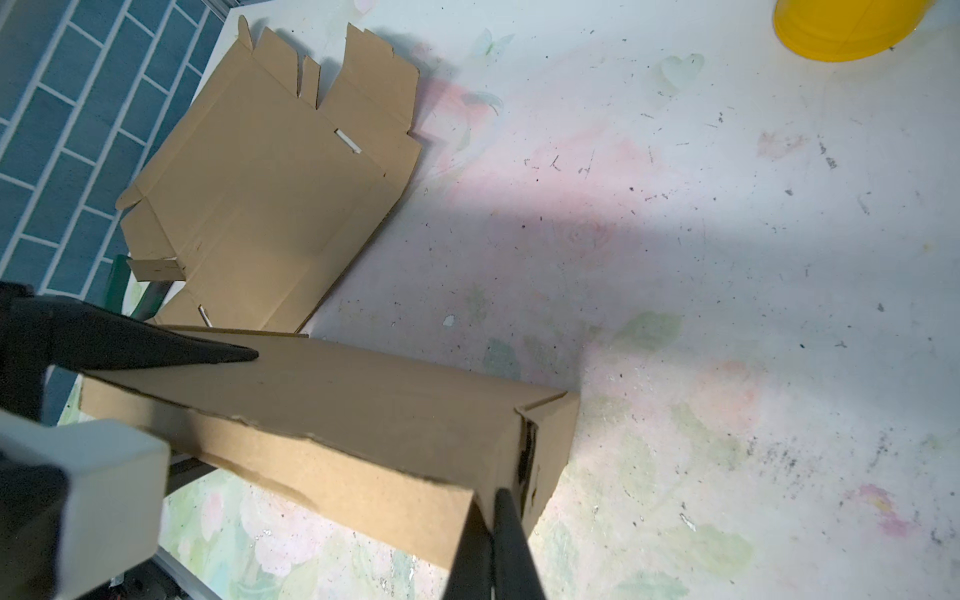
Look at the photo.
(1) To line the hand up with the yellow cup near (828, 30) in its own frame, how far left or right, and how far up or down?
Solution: Right 24.8 cm; up 15.0 cm.
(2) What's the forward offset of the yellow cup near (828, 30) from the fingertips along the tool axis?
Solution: 24.0 cm.
